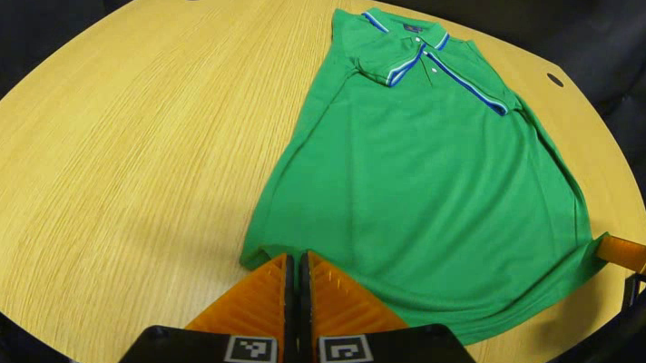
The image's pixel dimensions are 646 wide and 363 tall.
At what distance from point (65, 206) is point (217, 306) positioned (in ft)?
0.567

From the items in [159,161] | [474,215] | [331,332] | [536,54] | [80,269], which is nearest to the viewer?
[331,332]

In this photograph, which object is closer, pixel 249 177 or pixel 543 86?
pixel 249 177

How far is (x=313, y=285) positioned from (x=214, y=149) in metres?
0.155

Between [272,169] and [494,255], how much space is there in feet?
0.669

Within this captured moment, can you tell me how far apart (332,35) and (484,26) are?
463 mm

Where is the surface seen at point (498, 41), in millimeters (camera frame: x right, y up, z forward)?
(438, 359, 528)

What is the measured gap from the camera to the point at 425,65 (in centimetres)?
35.1

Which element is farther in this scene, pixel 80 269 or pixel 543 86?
pixel 543 86

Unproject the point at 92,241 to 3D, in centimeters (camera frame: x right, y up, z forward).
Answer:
(-16.3, -5.8, 15.6)

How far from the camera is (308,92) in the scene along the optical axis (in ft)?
0.909

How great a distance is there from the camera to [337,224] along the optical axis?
20.6cm

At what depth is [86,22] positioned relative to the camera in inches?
16.94

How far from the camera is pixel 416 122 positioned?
0.282 m

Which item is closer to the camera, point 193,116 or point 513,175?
point 193,116

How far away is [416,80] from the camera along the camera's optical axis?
1.074 ft

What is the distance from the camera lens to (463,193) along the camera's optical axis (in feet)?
0.789

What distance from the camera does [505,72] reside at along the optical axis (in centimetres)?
41.7

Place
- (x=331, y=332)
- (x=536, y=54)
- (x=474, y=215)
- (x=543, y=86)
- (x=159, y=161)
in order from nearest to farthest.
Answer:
(x=331, y=332), (x=159, y=161), (x=474, y=215), (x=543, y=86), (x=536, y=54)

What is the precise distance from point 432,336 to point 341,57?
0.326 metres

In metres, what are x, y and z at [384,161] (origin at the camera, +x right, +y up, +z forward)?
(0.053, 0.019, 0.246)

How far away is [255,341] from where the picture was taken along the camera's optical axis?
75 millimetres

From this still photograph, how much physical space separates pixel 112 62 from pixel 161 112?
0.143 m
